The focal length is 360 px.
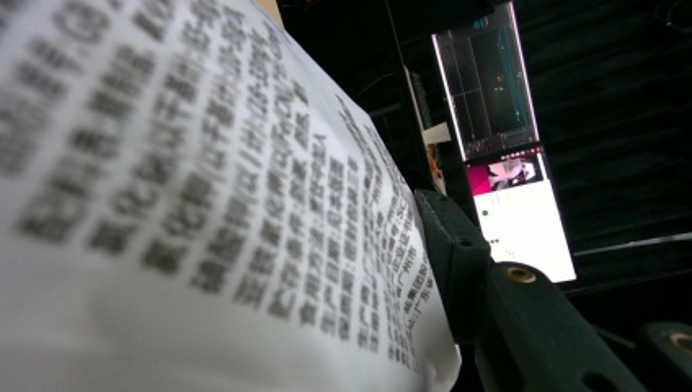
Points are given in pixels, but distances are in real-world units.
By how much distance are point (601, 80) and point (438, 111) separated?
1.216m

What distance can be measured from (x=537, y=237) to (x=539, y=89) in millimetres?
1102

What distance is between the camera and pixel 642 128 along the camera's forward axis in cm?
260.4

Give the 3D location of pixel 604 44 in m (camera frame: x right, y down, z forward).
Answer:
(1.872, -1.089, 2.543)

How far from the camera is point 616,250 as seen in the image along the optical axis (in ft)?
9.066

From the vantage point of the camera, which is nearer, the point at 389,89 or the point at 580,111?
the point at 389,89

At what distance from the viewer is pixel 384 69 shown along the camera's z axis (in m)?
1.995

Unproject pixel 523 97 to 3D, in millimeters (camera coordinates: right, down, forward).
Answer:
(1279, -709, 2545)

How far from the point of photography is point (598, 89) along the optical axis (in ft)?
8.506

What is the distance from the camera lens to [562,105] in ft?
8.639

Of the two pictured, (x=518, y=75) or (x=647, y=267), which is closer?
(x=518, y=75)

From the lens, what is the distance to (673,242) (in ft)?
8.906

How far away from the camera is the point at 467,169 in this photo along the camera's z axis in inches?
101.69

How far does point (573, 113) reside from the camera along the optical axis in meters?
2.636

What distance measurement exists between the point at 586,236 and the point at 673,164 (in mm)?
787

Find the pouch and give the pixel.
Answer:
[203, 214]

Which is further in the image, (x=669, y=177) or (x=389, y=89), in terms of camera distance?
(x=669, y=177)

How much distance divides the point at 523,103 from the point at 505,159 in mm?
421
